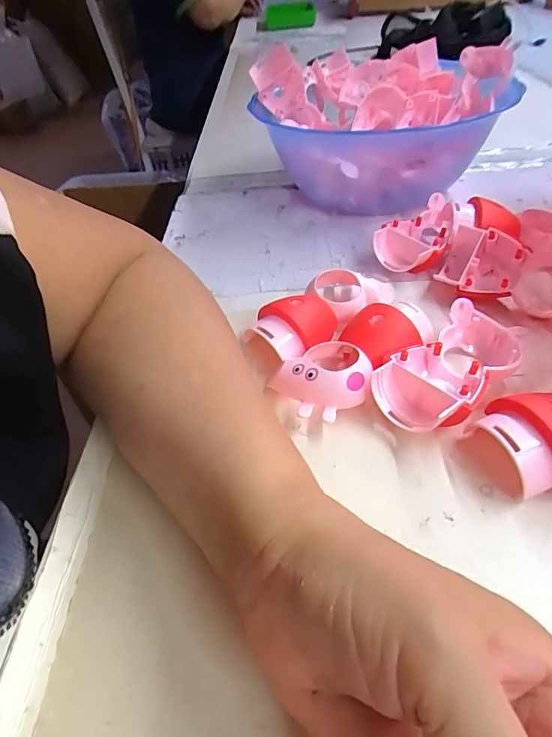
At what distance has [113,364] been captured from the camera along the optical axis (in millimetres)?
219

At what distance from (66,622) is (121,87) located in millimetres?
1951

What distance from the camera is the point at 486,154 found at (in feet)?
1.64

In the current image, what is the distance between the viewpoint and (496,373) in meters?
0.24

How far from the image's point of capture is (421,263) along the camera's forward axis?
337mm

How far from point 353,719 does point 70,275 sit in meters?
0.22

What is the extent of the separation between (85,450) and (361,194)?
0.35 m

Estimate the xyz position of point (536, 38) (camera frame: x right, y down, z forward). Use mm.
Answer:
(515, -651, 865)

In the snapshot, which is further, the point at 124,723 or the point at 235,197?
the point at 235,197

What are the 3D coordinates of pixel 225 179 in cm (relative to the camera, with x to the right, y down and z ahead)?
(-6.1, -22.8, 52.8)

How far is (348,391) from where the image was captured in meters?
0.24

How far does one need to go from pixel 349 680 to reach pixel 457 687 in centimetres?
2.9

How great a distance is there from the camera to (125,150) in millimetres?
2083

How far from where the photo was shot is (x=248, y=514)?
0.477 ft

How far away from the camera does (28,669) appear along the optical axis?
17.4cm

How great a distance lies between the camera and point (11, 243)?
182 millimetres

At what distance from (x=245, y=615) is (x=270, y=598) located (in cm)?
1.6

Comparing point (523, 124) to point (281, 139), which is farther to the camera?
point (523, 124)

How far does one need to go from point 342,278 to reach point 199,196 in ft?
0.84

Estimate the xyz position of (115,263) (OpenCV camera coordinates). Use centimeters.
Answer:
(-8.9, -5.8, 24.3)

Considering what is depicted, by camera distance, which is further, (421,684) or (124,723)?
(124,723)

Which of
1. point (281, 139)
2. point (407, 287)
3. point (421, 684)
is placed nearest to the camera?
point (421, 684)

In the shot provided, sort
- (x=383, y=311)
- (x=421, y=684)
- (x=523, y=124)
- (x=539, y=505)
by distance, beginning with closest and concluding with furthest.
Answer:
(x=421, y=684), (x=539, y=505), (x=383, y=311), (x=523, y=124)
